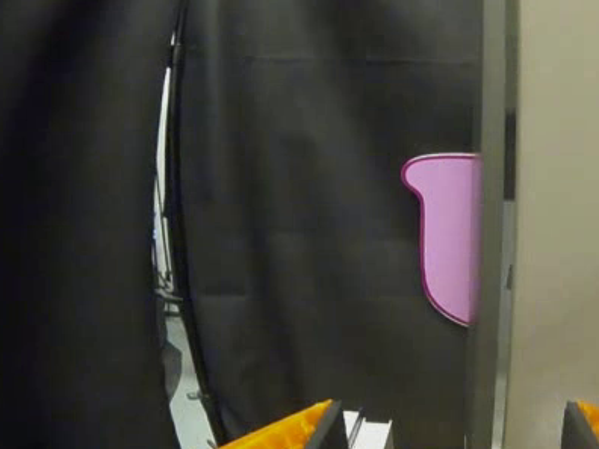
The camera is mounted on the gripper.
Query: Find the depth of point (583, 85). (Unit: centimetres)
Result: 19.4 cm
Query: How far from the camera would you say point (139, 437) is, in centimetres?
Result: 67.4 cm
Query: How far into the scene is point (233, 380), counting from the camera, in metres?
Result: 0.745 m
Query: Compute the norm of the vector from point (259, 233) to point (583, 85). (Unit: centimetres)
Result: 56.2 cm
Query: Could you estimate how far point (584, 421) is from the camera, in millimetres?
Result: 113 mm
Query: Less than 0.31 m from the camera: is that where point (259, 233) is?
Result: no
